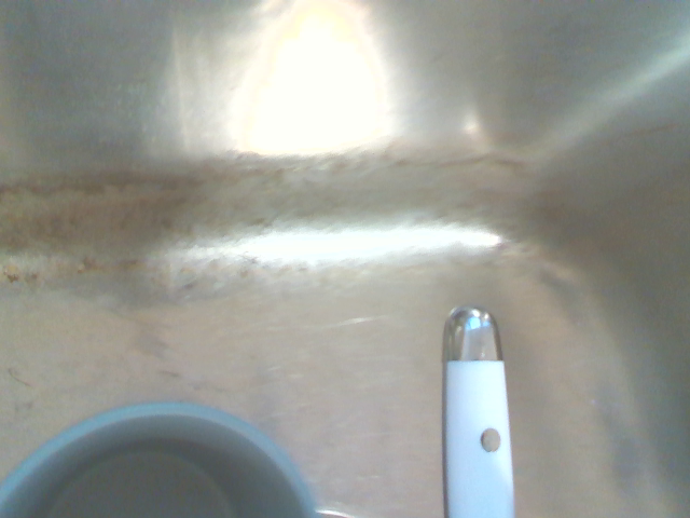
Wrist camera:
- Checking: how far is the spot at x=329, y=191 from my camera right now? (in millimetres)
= 296
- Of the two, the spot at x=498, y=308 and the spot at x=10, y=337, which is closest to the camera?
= spot at x=10, y=337
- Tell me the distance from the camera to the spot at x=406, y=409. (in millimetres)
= 278
